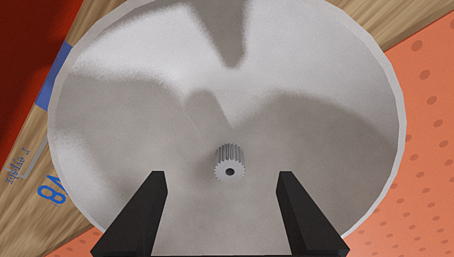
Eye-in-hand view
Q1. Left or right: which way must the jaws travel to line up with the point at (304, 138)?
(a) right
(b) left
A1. (a) right

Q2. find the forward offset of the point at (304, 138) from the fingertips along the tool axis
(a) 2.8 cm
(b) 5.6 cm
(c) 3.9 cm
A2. (a) 2.8 cm

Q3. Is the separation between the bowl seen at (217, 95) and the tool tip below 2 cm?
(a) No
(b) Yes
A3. (a) No

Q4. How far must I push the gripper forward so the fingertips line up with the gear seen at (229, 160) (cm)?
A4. 1.4 cm.

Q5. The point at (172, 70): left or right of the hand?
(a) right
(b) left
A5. (b) left

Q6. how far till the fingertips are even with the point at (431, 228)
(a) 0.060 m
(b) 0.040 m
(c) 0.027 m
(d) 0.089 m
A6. (c) 0.027 m

